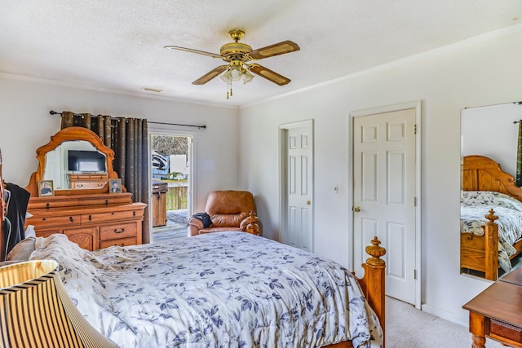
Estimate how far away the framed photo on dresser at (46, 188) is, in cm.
371.1
